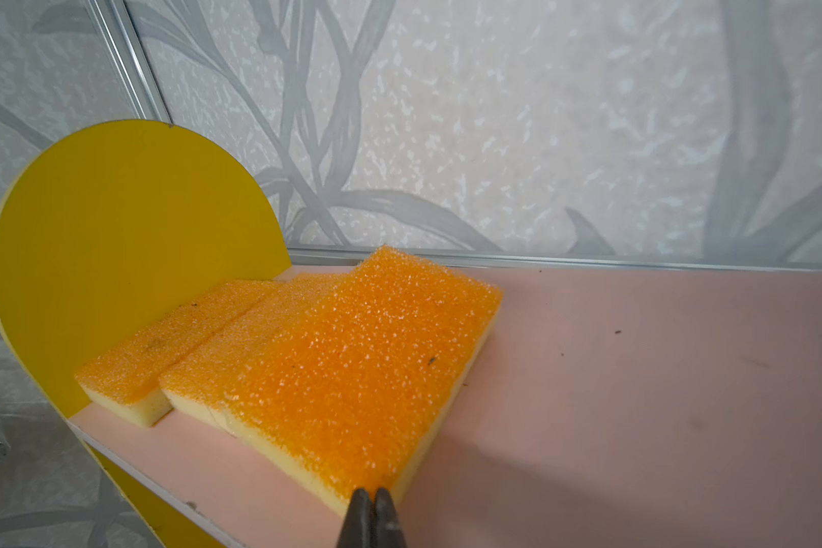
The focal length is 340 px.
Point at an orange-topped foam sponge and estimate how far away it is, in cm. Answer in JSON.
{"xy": [343, 397], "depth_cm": 12.4}
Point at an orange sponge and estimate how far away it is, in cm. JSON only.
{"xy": [193, 384], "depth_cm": 16.4}
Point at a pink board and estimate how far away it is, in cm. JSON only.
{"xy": [644, 468], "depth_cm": 10.2}
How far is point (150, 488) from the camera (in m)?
0.152
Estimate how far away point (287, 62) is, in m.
0.339
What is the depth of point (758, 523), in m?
0.085
